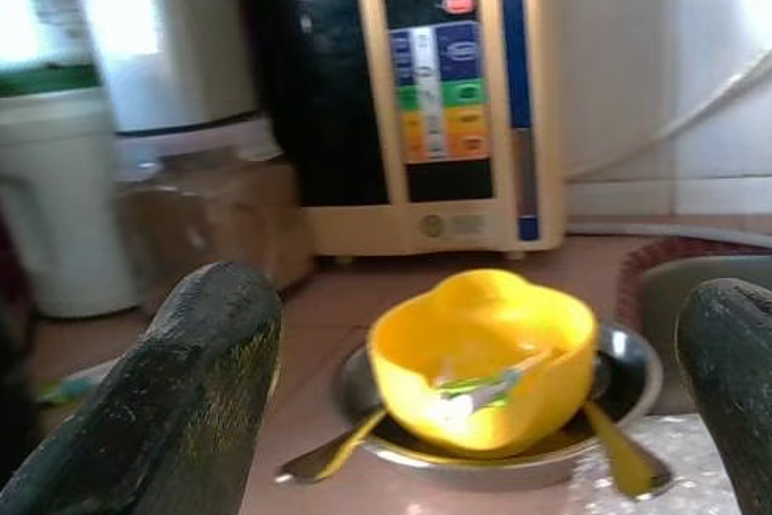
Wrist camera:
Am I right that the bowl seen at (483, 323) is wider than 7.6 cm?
Yes.

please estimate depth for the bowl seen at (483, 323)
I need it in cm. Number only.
36.2

